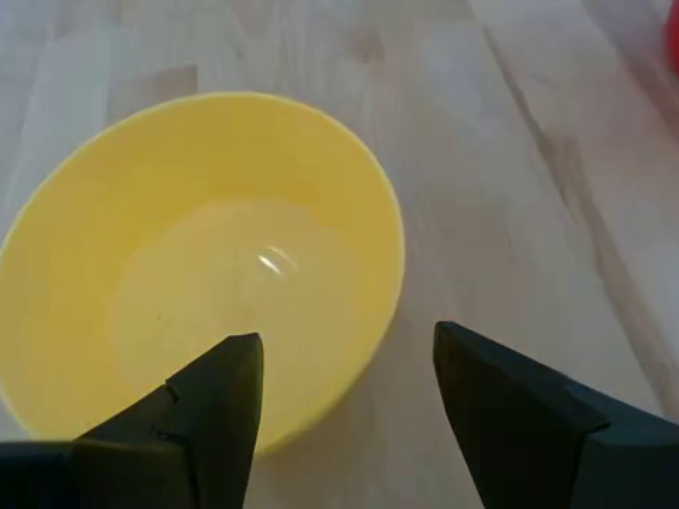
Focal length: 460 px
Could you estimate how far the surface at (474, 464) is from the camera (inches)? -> around 3.5 in
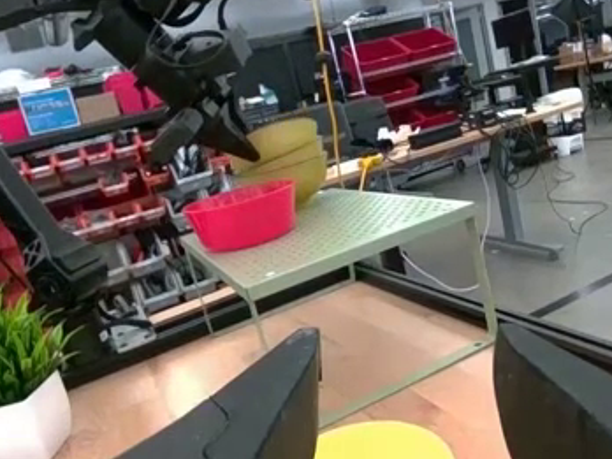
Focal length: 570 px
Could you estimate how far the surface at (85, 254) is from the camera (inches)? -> around 28.2 in
